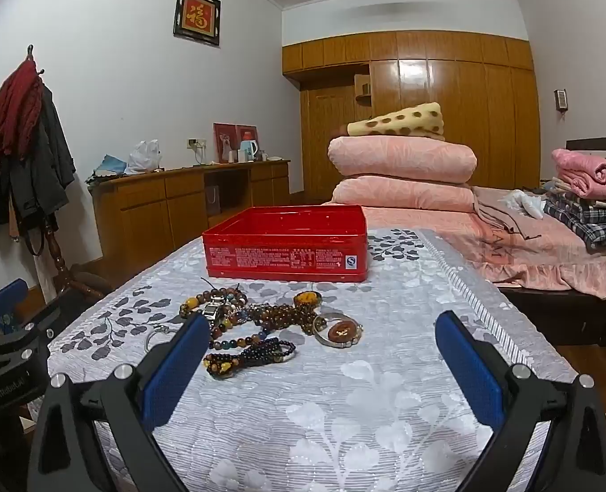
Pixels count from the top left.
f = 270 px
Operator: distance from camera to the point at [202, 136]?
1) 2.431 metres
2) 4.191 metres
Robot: 1) 2.431 metres
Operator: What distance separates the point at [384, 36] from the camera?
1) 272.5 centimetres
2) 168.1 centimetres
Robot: 1) 272.5 centimetres
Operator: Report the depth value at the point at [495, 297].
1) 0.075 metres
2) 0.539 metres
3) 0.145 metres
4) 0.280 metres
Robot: 4) 0.280 metres
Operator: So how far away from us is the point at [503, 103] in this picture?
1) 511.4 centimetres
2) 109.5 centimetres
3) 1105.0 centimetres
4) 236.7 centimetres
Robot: 4) 236.7 centimetres
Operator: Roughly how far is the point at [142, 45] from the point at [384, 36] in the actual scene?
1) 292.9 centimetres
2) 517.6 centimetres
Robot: 1) 292.9 centimetres
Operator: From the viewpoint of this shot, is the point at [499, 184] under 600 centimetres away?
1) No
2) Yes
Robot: 2) Yes
